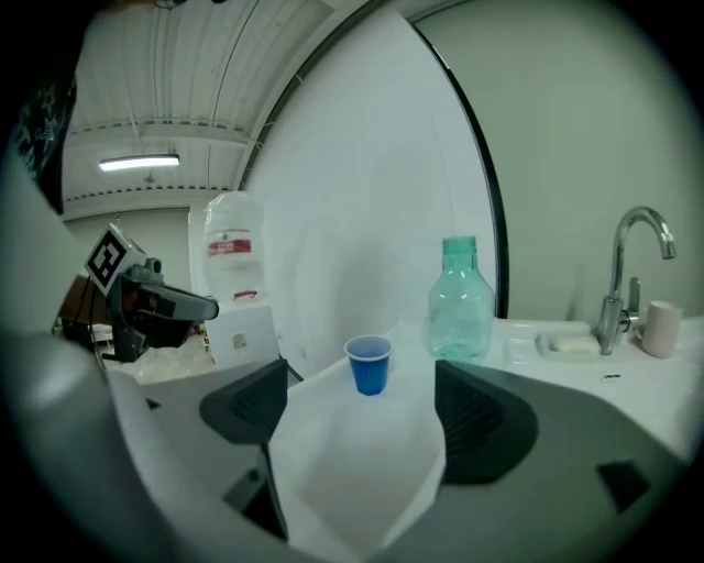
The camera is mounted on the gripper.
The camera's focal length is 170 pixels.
Query: For this image, determine the depth of the spot at <391, 366>. [centimeters] Answer in JSON.
Result: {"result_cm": 29.3}
Query: For this image, determine the depth of the spot at <464, 143>. [centimeters] Answer in JSON.
Result: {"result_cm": 30.9}
Query: For this image, determine the depth of the bottle at pixel <460, 302>. [centimeters] Answer in JSON.
Result: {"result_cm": 26.2}
Query: For this image, determine the depth of the cup at pixel <370, 363>. [centimeters] Answer in JSON.
Result: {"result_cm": 21.0}
Query: For this image, determine the depth of the spot at <406, 152>. [centimeters] Answer in JSON.
Result: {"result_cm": 43.1}
Query: For this image, determine the depth of the spot at <360, 191>. [centimeters] Answer in JSON.
Result: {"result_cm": 58.4}
Query: Depth comparison between the spot at <292, 219> and the spot at <227, 224>: which is farther? Answer in JSON.
Result: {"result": "spot at <292, 219>"}
Query: If you stretched a string from the cup at pixel <370, 363> straight to the bottle at pixel <460, 302>, how long would it be (centimeters)? Answer in JSON.
Result: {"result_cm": 18.7}
